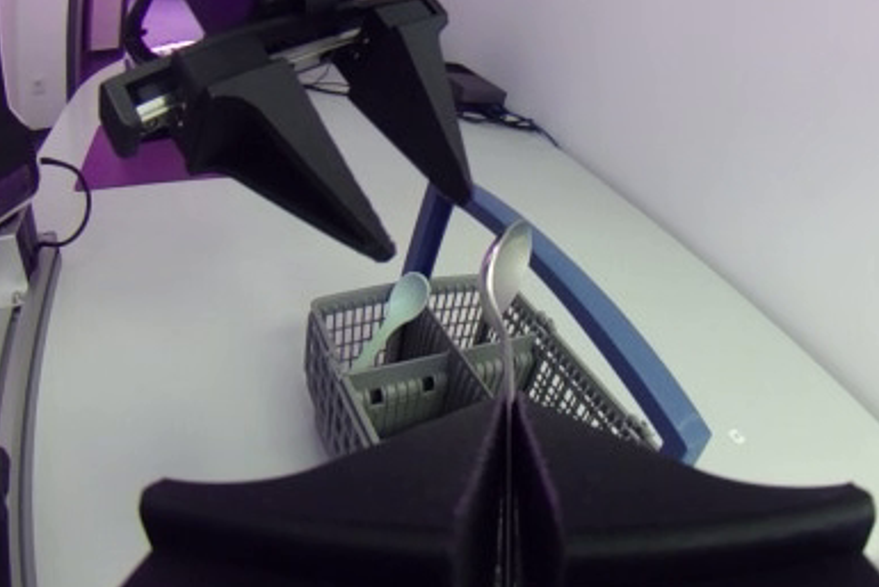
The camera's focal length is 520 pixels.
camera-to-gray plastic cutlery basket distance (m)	0.318
